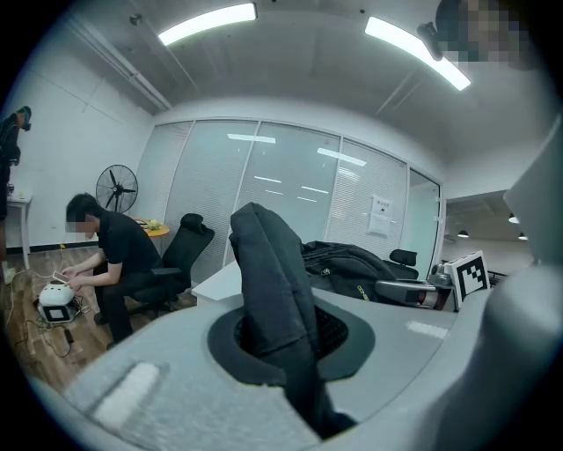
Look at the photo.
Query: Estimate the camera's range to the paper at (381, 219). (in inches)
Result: Roughly 56.9 in from the viewpoint.
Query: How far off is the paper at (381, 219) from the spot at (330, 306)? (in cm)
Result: Close to 181.6 cm.
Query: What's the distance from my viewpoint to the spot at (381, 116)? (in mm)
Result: I'd estimate 1408 mm.
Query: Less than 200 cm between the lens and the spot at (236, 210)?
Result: yep
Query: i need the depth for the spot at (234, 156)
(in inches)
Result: 58.8 in or so.
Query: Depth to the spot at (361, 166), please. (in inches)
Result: That's 57.2 in.
